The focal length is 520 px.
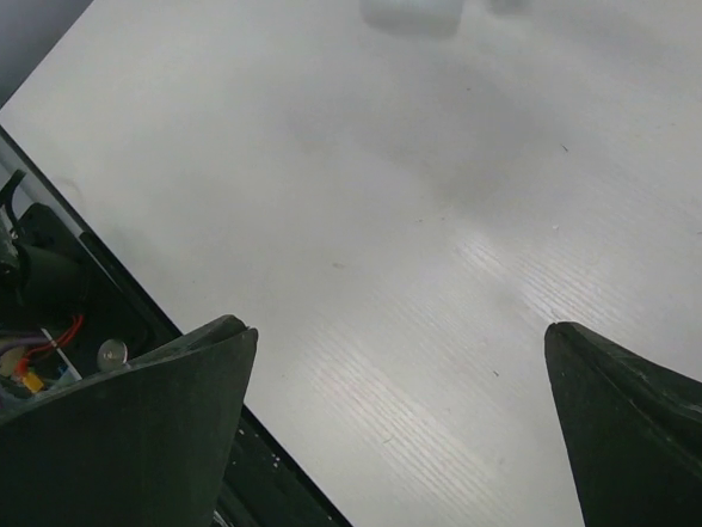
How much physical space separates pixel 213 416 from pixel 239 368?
0.069ft

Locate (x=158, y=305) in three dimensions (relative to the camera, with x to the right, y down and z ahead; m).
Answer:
(-0.164, 0.036, 0.463)

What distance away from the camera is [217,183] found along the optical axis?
46.7cm

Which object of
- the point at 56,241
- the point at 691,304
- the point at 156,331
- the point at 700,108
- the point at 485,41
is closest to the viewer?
the point at 691,304

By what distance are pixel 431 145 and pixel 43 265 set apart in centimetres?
32.4

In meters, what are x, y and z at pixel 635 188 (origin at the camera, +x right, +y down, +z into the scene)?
(0.197, -0.052, 0.337)

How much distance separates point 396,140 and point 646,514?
0.359 metres

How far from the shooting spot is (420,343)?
1.209 feet

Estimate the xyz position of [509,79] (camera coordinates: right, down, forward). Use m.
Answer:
(0.123, -0.143, 0.389)

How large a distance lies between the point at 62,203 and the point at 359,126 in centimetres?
30.7

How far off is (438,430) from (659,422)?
0.287m

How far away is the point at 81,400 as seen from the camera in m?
0.087

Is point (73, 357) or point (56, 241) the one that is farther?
point (56, 241)

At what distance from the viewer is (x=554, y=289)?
0.342m

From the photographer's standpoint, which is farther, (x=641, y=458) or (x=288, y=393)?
(x=288, y=393)

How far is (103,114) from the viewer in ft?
1.764

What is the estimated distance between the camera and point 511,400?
33.7 cm

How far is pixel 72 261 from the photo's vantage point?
0.480 metres

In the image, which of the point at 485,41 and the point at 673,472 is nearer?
the point at 673,472

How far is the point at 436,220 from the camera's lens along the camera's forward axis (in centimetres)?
38.5

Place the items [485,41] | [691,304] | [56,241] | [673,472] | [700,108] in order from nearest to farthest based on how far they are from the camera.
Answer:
[673,472]
[691,304]
[700,108]
[485,41]
[56,241]

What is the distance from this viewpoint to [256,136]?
0.464 metres

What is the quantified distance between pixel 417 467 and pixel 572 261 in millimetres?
178
